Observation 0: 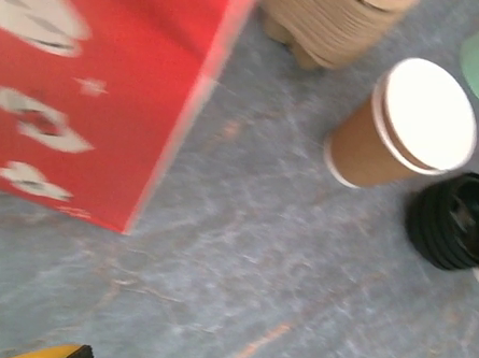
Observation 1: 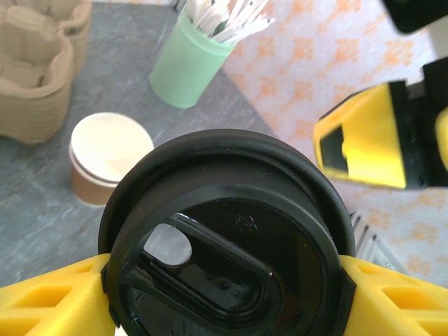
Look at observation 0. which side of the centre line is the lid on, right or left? right
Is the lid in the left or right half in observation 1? left
